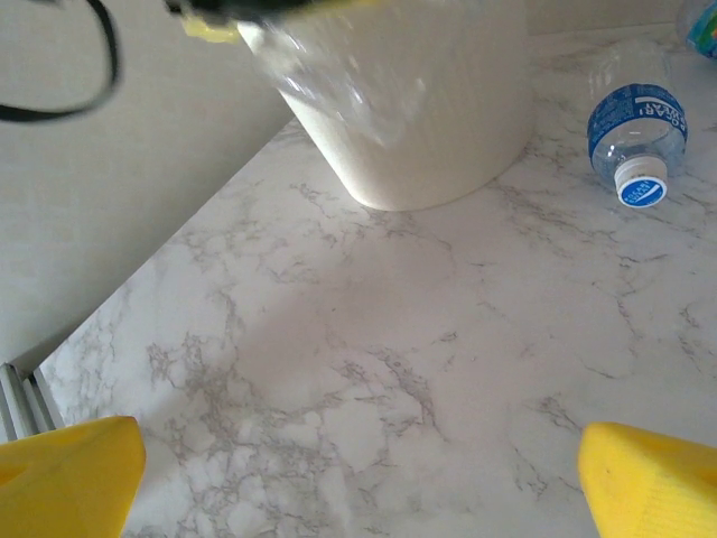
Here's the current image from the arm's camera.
Operator: If the fingertips moved straight toward the blue Pocari Sweat label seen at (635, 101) and could travel 70 cm, would they reach it? Return JSON.
Robot: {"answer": true}
Operator: Is the white cap seen at (641, 178) positioned to the left of the end effector? Return JSON.
Robot: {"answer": false}
Operator: Does the blue-capped bottle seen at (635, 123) sit left of your fingertips? Return JSON.
Robot: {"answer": false}
Operator: Would a 10 cm forward shift leave the gripper's fingertips beyond the white cap seen at (641, 178)? Return JSON.
Robot: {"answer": false}
